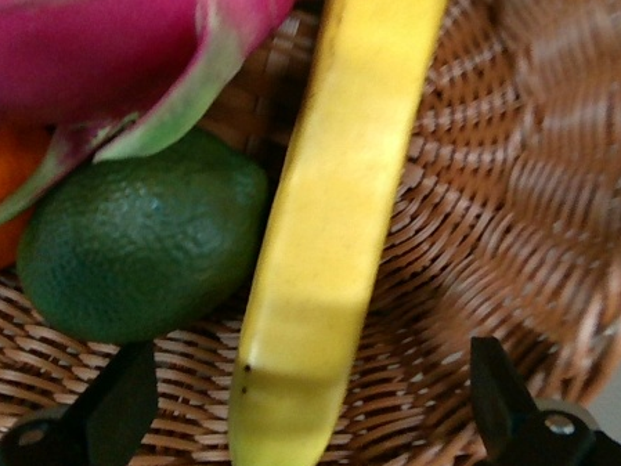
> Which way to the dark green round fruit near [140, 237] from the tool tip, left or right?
left
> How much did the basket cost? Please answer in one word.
Unknown
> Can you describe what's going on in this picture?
A woven brown basket holds a long yellow banana-like item, a dark green fruit, and something bright pink with green tips, with a bit of orange at the left edge. Two dark gripper fingers reach in from the bottom of the view.
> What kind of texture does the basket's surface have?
A woven, wicker-like texture
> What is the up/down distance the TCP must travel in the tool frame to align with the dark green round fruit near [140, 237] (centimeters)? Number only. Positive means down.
-3.7
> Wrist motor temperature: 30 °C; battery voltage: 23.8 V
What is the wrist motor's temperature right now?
The wrist motor is at 30 °C.
